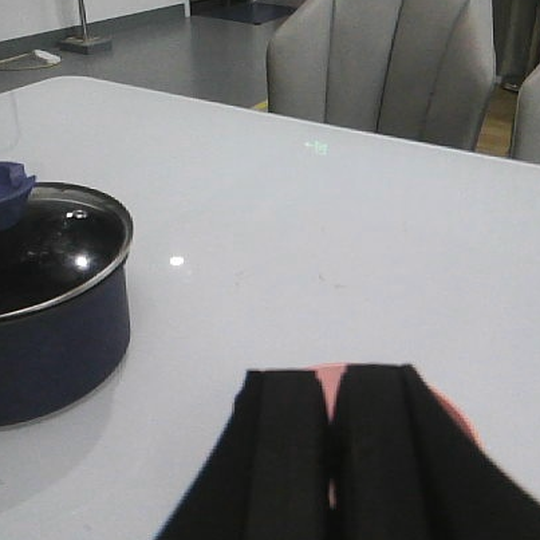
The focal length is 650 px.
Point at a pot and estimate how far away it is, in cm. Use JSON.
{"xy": [11, 312], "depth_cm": 38.0}
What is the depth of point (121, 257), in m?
0.430
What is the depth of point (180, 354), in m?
0.487
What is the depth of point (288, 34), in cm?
127.6
